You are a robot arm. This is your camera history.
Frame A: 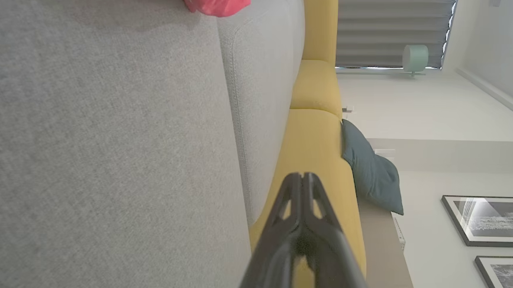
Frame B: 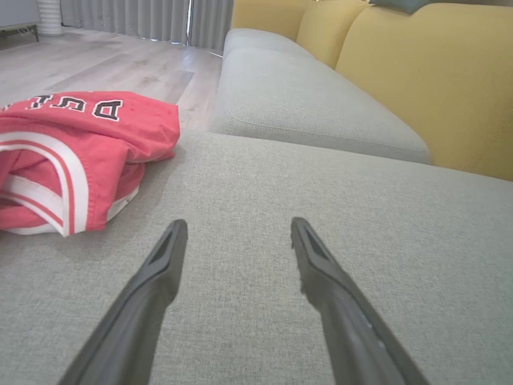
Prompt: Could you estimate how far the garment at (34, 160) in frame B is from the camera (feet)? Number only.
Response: 0.7

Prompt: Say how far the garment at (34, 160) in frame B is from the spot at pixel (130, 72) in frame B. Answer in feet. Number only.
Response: 6.7

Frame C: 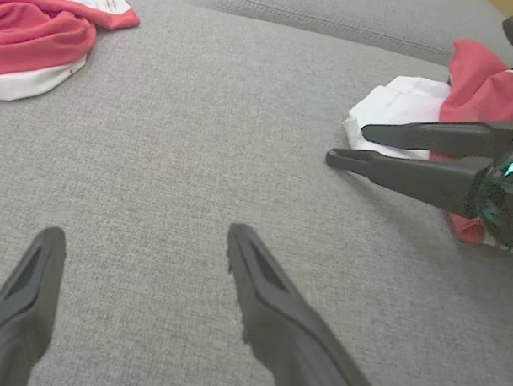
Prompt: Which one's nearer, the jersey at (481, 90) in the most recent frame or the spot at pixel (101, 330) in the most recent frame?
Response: spot at pixel (101, 330) in the most recent frame

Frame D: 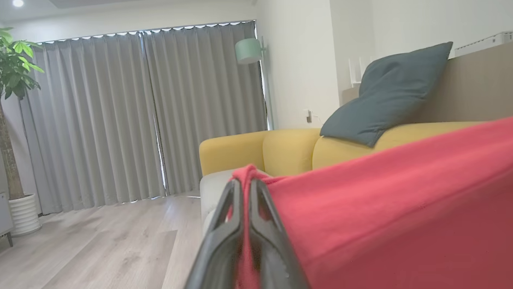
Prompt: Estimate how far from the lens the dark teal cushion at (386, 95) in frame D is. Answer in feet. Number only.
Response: 3.3

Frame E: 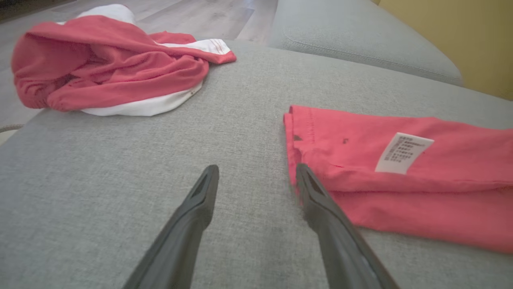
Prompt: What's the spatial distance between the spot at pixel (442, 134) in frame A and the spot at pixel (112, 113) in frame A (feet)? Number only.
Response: 7.6

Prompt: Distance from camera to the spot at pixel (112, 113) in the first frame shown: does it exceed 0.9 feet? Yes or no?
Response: no

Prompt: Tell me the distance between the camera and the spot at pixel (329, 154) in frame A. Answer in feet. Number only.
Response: 4.1

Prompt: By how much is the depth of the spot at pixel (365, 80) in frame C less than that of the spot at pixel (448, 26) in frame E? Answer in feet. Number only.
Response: 0.9

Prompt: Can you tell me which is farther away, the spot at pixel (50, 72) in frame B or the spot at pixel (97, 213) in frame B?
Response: spot at pixel (50, 72) in frame B

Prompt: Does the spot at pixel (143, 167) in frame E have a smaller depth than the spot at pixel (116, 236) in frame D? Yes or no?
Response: yes

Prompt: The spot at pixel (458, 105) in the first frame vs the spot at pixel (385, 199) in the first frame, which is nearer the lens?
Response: spot at pixel (385, 199) in the first frame

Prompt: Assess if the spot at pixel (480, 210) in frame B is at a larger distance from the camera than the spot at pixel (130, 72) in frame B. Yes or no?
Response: no

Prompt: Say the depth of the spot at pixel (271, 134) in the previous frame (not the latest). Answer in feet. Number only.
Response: 8.0

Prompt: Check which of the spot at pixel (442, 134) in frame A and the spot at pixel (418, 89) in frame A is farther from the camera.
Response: spot at pixel (418, 89) in frame A

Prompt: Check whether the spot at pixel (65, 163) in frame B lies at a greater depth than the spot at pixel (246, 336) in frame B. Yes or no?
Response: yes

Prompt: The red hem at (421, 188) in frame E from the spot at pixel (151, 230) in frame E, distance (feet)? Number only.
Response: 0.6

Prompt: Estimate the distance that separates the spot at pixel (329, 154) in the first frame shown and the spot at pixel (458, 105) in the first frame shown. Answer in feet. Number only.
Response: 6.5

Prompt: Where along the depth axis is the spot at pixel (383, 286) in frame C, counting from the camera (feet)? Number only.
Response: 0.7

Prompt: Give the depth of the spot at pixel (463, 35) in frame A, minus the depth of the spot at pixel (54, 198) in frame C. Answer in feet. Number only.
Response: 9.9

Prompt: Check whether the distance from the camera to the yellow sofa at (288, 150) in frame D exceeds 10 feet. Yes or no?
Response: no

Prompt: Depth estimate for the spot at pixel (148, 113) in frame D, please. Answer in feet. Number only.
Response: 10.9

